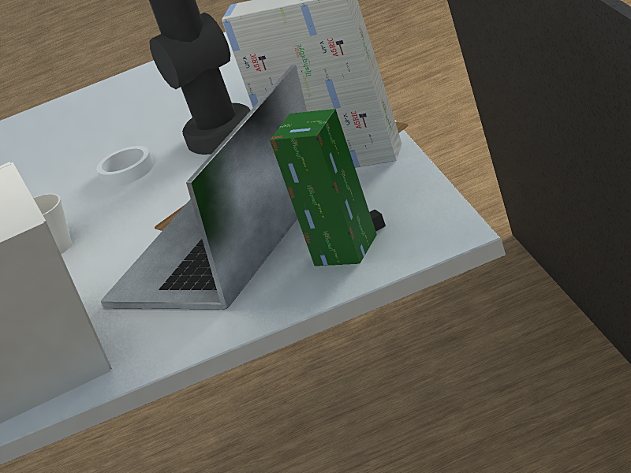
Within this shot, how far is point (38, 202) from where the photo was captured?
8.048 feet

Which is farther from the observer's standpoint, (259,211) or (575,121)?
(575,121)

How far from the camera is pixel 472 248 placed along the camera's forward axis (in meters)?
2.07

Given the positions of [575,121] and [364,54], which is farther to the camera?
[575,121]

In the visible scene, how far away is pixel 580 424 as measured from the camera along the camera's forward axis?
2.81 meters

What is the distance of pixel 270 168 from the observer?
2206 millimetres

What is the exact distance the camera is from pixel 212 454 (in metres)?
3.07

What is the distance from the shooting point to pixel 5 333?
2.00 meters

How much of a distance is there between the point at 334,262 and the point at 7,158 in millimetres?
934

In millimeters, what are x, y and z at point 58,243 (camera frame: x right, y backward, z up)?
(-405, -2422, -12)

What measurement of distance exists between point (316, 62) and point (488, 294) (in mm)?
1107

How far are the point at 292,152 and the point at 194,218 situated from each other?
1.173 ft

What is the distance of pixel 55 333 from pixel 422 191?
58.0 centimetres

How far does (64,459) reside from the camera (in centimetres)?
321.5

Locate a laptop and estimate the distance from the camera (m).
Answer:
[225, 215], 2.103 m

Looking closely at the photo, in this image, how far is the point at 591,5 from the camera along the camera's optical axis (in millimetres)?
2323

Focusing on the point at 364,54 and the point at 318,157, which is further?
the point at 364,54

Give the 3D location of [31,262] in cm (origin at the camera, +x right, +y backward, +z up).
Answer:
(-36.7, -198.1, -3.3)
